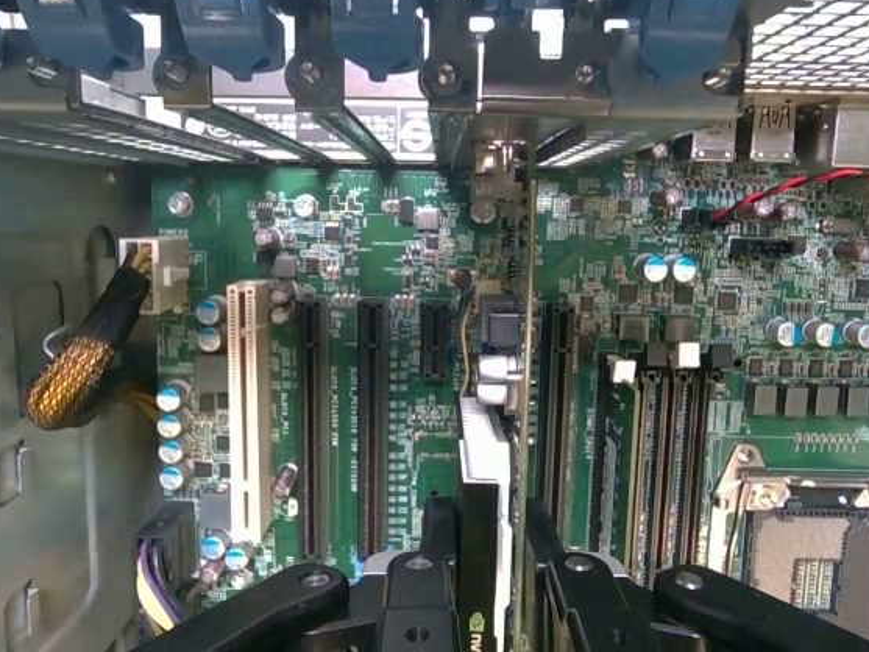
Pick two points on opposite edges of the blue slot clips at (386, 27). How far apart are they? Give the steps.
Real span ≈ 1.2 cm
Endpoints: (333, 31), (420, 26)
Span in pixels = √((420 - 333)² + (31 - 26)²) = 87 px
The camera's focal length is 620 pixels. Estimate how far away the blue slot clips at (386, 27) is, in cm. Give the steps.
Depth = focal length · real span / span in pixels = 620 · 1.2 / 87 = 8.6 cm
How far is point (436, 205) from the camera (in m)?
0.202
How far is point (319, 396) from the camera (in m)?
0.207
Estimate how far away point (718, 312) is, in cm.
20.5
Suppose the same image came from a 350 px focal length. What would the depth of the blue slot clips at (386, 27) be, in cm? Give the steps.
Depth = focal length · real span / span in pixels = 350 · 1.2 / 87 = 4.8 cm
